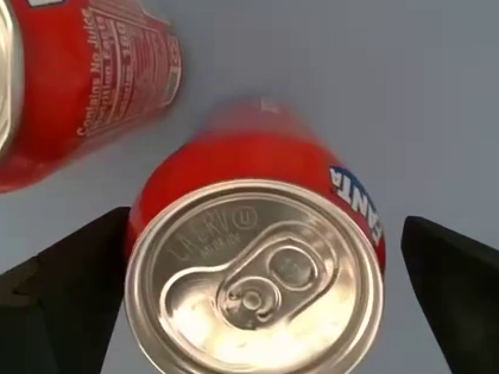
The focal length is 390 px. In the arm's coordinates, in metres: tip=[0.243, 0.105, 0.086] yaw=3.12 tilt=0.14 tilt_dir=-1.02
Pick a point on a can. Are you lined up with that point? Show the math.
Can: at (256, 239)
Spot straight below the gripper: (276, 233)
Error right in the image ≈ -0.005 m
Error up in the image ≈ 0.012 m
Image right, in the arm's axes = (cos(yaw), sin(yaw)) = (cos(3.12), sin(3.12)) = (-1.000, 0.022)
Image up, in the arm's axes = (-sin(yaw), cos(yaw)) = (-0.022, -1.000)
Move = error right × image right + error up × image up = -0.005 × (-1.000, 0.022) + 0.012 × (-0.022, -1.000) = (0.005, -0.012) m
Goal = tip + move = (0.243, 0.105) + (0.005, -0.012) = (0.248, 0.093) m
Length of the move = √(0.005² + (-0.012)²) = 0.013 m
Lined up (within 0.02 m)? 0.013 < 0.02, so yes
